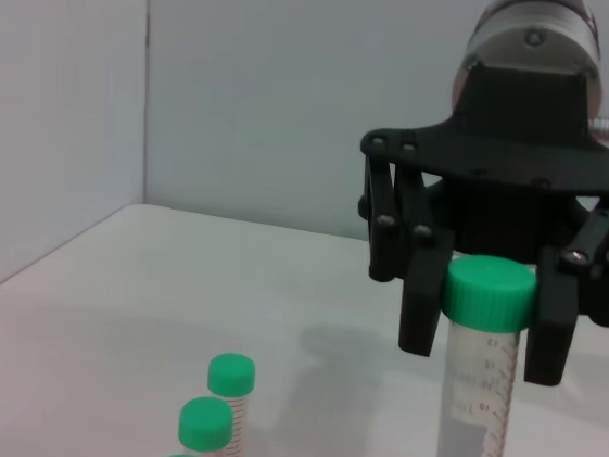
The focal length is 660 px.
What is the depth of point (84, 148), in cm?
69.5
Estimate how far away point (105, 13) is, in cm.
68.6
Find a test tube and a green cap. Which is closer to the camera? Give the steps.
Test tube: at (494, 327), depth ≈ 19.8 cm
Green cap: at (206, 416), depth ≈ 26.0 cm
Compare the depths: 19.8 < 26.0
Closer: test tube
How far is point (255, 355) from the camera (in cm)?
53.6
